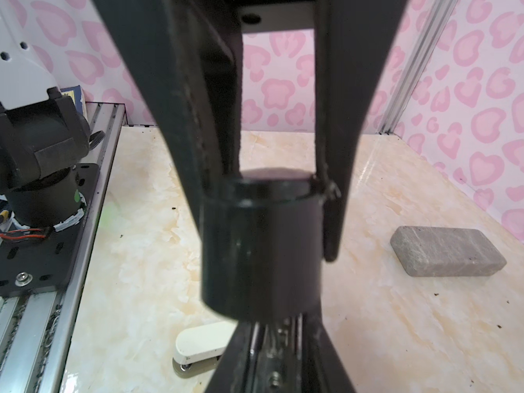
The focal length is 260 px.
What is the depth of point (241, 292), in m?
0.05
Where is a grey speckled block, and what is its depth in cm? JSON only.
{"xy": [433, 250], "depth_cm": 38.1}
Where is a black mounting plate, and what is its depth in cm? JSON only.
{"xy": [43, 258], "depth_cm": 28.2}
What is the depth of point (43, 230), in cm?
30.1
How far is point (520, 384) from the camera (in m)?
0.30
